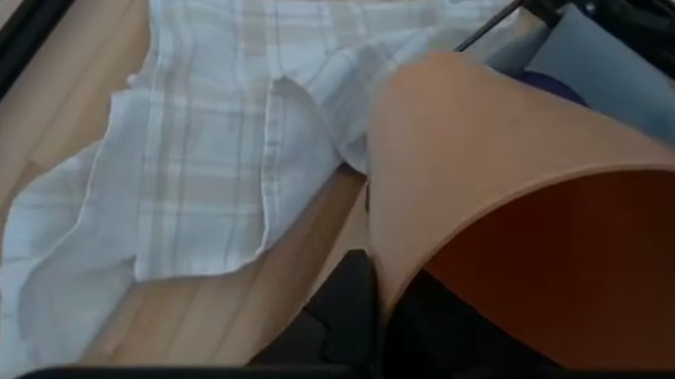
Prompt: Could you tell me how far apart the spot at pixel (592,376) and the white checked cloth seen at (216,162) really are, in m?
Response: around 0.328 m

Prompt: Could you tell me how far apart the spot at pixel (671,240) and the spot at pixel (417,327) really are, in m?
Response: around 0.077 m

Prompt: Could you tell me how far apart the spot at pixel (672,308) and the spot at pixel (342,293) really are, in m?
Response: around 0.083 m

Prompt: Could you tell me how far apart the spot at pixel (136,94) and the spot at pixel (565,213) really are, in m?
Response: around 0.269 m

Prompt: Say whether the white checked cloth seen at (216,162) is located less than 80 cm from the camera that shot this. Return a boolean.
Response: true

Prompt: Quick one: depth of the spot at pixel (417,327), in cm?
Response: around 7.0 cm

